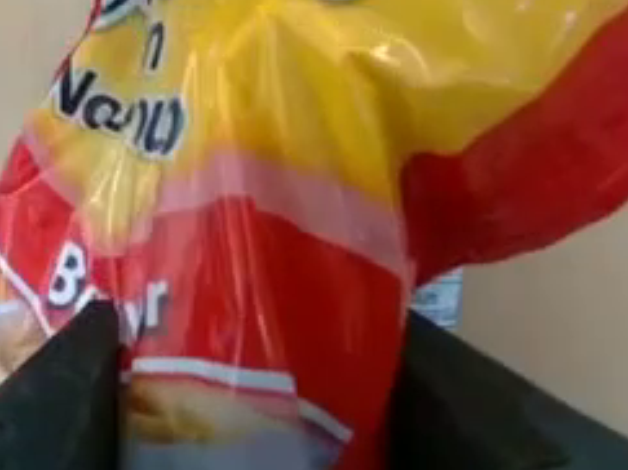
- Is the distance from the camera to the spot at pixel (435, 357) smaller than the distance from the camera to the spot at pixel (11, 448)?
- no
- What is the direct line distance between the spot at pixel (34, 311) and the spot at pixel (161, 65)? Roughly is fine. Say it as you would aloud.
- four centimetres
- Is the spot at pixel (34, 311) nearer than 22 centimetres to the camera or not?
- yes
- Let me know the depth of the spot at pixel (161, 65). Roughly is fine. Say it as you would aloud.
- nine centimetres
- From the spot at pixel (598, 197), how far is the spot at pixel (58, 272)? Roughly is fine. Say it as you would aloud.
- six centimetres
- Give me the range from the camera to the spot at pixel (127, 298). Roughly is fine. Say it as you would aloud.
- eight centimetres
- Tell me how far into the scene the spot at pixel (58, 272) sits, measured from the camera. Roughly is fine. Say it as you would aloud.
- ten centimetres
